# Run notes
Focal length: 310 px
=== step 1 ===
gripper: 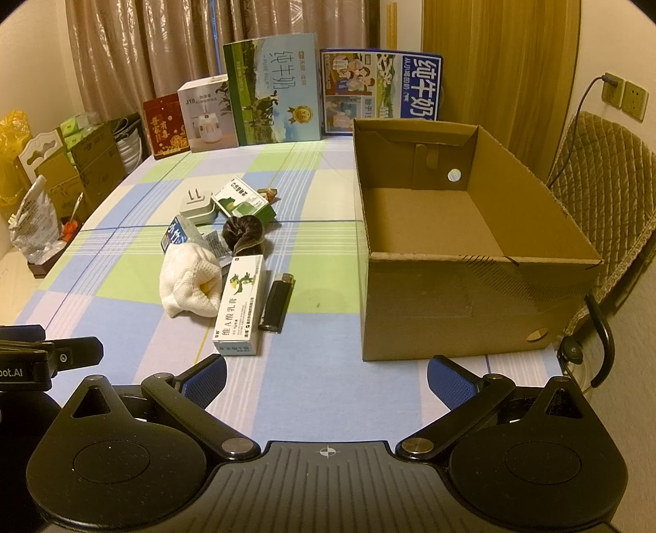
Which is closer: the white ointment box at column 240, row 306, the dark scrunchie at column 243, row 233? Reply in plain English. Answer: Looks like the white ointment box.
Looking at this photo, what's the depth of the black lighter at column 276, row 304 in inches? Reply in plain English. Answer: It's 12.8 inches away.
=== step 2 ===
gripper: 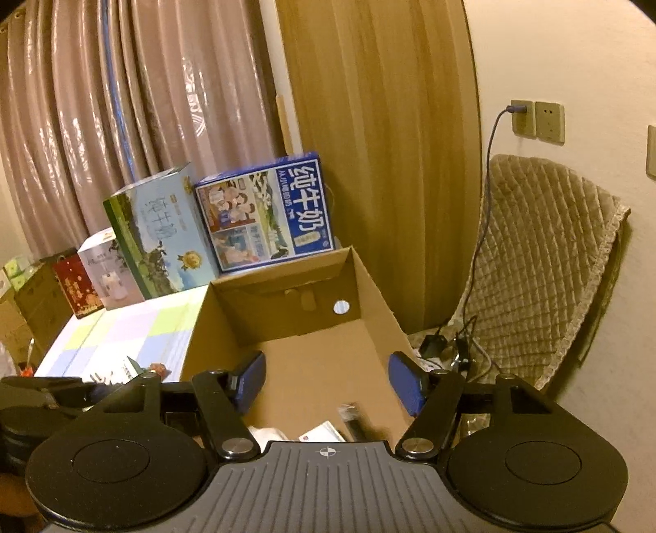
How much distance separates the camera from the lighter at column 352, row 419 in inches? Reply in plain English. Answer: 13.0 inches from the camera.
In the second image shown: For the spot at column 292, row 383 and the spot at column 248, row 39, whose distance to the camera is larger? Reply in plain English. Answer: The farther one is the spot at column 248, row 39.
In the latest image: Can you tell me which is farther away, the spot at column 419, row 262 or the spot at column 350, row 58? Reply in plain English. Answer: The spot at column 419, row 262 is the more distant one.
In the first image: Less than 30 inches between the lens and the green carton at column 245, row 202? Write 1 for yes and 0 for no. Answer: 1
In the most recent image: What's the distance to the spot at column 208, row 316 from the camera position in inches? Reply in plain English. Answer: Roughly 14.7 inches.
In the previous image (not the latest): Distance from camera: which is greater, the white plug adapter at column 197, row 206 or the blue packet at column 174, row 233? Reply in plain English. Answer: The white plug adapter is further away.
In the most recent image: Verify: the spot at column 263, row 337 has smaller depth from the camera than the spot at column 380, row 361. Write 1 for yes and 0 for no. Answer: 0
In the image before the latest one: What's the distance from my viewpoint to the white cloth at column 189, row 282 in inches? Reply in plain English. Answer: Estimated at 11.5 inches.
